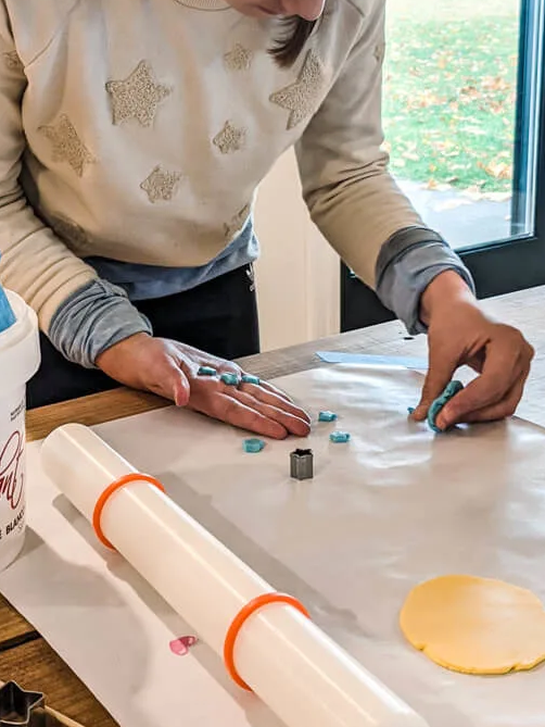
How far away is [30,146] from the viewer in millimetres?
1069

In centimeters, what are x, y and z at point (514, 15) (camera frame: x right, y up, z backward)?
(68, 97, -305)

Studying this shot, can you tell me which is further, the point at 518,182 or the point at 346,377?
the point at 518,182

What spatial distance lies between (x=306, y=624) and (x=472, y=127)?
2732 millimetres

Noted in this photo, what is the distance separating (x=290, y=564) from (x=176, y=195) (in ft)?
1.73

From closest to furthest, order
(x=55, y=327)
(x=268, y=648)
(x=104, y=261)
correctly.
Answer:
(x=268, y=648), (x=55, y=327), (x=104, y=261)

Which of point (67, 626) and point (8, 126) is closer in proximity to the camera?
point (67, 626)

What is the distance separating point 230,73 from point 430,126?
2.05m

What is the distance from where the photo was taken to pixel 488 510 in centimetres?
75

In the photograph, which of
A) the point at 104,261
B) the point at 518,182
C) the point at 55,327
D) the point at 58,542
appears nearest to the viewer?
the point at 58,542

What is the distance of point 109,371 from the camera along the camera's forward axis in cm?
94

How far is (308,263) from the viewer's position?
266 centimetres

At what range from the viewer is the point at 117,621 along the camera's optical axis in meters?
0.64

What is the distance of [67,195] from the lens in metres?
1.10

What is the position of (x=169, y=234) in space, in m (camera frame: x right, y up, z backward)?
(-0.11, 0.14, -1.16)

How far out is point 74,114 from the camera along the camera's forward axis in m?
1.02

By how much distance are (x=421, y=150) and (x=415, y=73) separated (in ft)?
0.72

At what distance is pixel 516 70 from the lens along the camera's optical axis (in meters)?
3.11

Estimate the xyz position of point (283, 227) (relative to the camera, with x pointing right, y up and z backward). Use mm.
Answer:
(27, 318, -2588)

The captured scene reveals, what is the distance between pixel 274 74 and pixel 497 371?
1.29 ft

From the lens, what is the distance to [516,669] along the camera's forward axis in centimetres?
60

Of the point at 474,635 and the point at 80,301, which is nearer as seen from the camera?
the point at 474,635

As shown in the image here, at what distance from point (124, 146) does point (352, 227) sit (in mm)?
265
